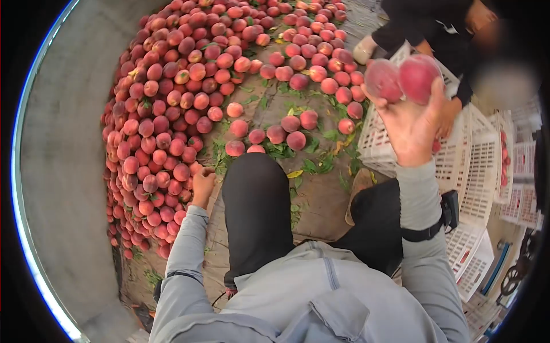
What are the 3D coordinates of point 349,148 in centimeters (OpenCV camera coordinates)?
(29.6, -9.0, 70.2)

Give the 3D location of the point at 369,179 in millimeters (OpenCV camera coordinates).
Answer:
(377, 41, 677)

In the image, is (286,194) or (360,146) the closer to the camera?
(286,194)

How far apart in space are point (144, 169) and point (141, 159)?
46 mm

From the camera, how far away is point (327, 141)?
2.313ft

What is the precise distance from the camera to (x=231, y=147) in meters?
0.670

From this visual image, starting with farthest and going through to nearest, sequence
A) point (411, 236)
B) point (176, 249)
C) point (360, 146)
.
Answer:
point (360, 146) → point (176, 249) → point (411, 236)

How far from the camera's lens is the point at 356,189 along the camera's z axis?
26.77 inches

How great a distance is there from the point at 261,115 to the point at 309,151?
0.253 metres

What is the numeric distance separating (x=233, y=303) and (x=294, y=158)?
1.920ft

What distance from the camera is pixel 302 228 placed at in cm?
71.6

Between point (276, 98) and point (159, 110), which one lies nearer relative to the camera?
point (159, 110)

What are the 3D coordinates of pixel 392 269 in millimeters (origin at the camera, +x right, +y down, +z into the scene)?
(257, 229, 293)

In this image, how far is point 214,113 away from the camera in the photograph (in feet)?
2.223

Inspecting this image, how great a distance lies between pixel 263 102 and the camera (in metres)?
0.710

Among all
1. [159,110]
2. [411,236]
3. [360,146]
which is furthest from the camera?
[360,146]

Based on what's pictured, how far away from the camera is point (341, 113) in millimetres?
700

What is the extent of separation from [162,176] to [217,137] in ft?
0.965

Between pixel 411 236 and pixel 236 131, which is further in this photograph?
pixel 236 131

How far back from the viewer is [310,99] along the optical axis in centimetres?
71.2

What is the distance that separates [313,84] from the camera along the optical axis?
27.33 inches

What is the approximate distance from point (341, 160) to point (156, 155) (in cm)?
74.9

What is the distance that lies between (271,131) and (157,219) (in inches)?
24.64
